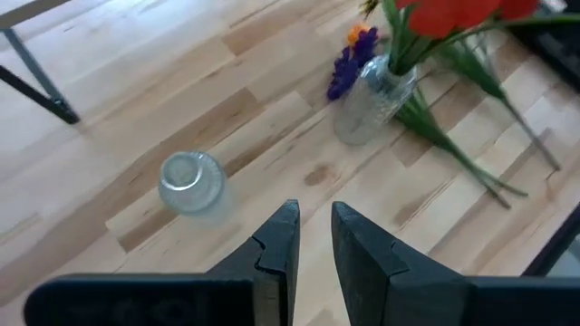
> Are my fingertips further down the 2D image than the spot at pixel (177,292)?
No.
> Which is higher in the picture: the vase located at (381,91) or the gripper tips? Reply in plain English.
In the picture, the vase located at (381,91) appears higher than the gripper tips.
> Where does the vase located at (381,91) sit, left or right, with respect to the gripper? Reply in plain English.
With respect to the fingers, the vase located at (381,91) is located on the right.
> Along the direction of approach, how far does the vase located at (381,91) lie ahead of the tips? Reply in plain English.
Projected onto the approach axis, the distance from the fingertips to the vase located at (381,91) comes to 7.5 in.
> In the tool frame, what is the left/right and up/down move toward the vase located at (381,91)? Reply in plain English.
Aligning the claw with the vase located at (381,91) in the end effector's frame takes 3.0 in to the right and 1.1 in up.
